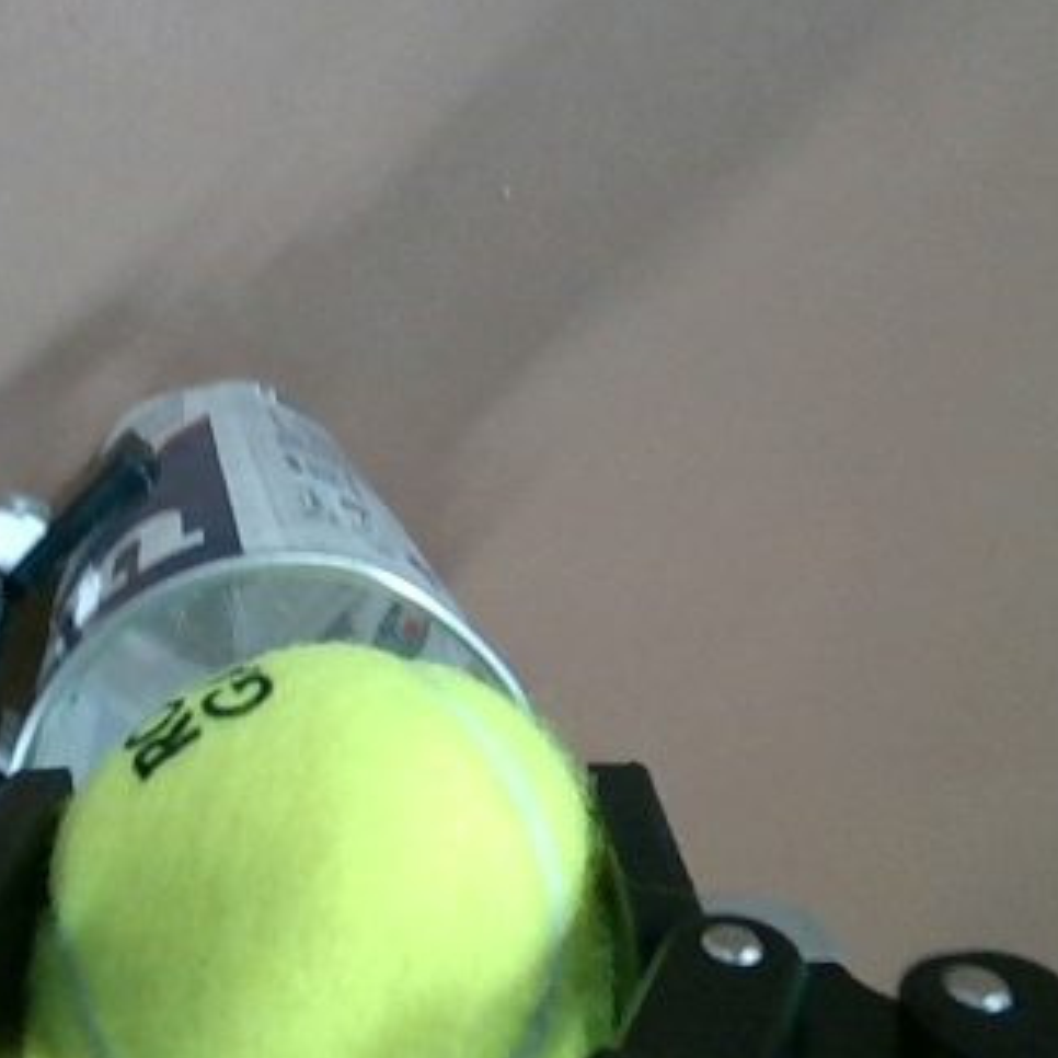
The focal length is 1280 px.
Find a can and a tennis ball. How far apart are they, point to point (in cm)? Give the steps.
Can: at (261, 543), depth ≈ 22.5 cm
Tennis ball: at (326, 921), depth ≈ 11.5 cm
Difference in the image plane ≈ 2.6 cm
Depth difference = 22.5 - 11.5 = 11.0 cm
Distance = sqrt(difference in the image plane^2 + depth difference^2) = sqrt(2.6^2 + 11.0^2) = 11.3 cm
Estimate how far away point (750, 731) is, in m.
0.431
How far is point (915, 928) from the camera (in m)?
0.462
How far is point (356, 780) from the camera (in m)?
0.124
